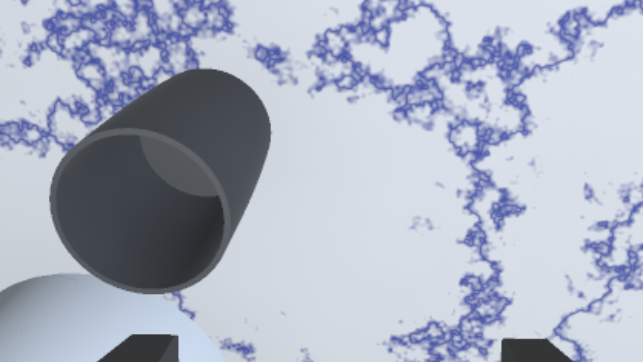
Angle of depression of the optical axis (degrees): 66 deg
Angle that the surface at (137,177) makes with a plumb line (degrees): 3 deg
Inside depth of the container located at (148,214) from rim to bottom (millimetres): 44 mm
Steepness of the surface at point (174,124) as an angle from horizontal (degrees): 90 deg
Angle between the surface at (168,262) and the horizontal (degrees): 90 deg
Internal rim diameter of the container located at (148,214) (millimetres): 34 mm
